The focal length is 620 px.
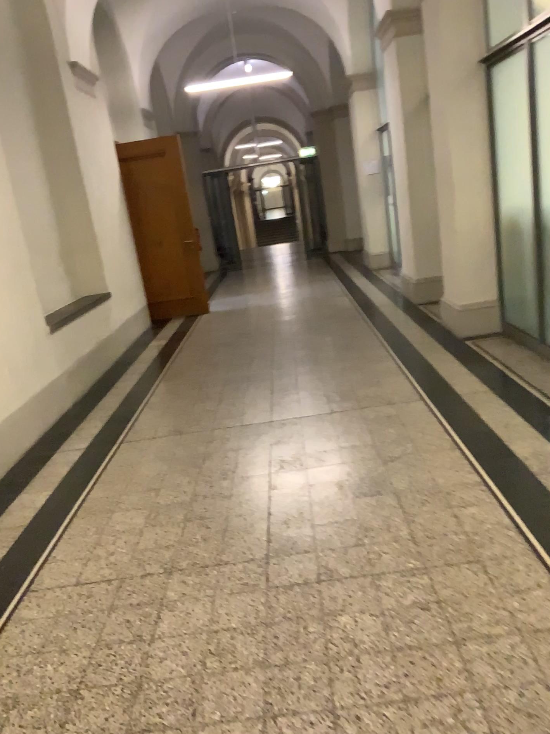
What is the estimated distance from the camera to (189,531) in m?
2.85

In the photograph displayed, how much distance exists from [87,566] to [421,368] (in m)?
2.92

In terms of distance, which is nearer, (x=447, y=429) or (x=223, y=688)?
(x=223, y=688)

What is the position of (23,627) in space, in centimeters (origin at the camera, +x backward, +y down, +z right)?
(-235, 98, -95)

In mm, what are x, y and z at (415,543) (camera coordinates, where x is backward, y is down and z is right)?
(-2492, 706, 564)

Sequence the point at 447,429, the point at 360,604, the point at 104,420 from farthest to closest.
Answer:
the point at 104,420
the point at 447,429
the point at 360,604

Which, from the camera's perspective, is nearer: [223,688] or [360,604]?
[223,688]

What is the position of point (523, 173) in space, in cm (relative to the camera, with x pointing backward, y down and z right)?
(-440, -137, 176)

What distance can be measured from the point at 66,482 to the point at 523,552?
8.19ft

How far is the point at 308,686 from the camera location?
1856 mm

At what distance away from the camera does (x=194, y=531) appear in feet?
9.32

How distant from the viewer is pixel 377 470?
3175mm

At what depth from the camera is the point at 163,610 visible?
231 centimetres

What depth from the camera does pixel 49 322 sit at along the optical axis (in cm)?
498

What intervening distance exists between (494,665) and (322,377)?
313 centimetres

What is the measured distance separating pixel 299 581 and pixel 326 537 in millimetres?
311

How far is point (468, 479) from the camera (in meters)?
2.95

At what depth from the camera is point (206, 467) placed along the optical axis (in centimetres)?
353

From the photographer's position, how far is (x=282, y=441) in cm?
374

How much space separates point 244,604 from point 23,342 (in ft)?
9.55

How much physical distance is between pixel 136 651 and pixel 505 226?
414 centimetres

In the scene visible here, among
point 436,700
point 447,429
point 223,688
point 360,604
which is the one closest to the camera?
point 436,700
